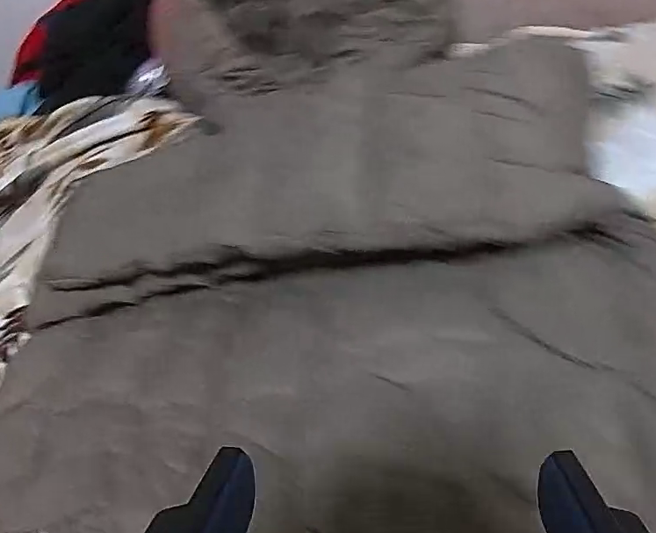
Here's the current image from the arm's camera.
Depth check: is the jacket at (x=368, y=343) in front of pixel (x=59, y=225) from the camera's point of view? True or false?

True

Tell which is farther away: pixel (x=555, y=219) or pixel (x=236, y=359).

Pixel (x=236, y=359)

distance camera pixel (x=175, y=171)
Measure in inches.

Approx. 16.4 in

Is pixel (x=143, y=106) farther from the camera than pixel (x=385, y=207), or is it the other way around?

Pixel (x=143, y=106)

does pixel (x=111, y=350) exceed 28 in in distance from the camera
True or false?

False

